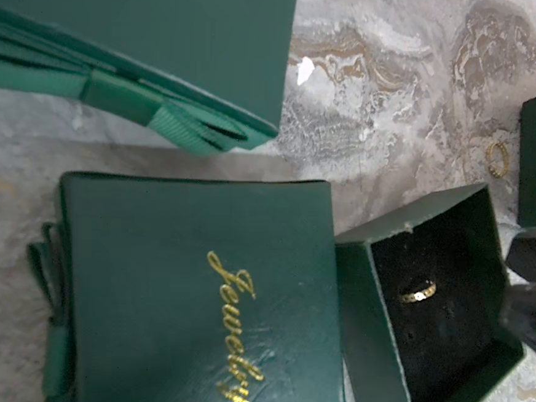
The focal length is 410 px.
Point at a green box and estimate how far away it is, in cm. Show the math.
Position in the image: (186, 273)
Opposite edges: (47, 349), (339, 339)
Span in pixels = sqrt((339 - 47)^2 + (349 - 339)^2) = 292 px
Physical span ≈ 8.4 cm
Distance from the camera = focal length * physical span / span in pixels = 410 * 8.4 / 292 = 11.8 cm
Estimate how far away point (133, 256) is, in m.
0.107
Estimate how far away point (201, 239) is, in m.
0.118
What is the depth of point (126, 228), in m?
0.107
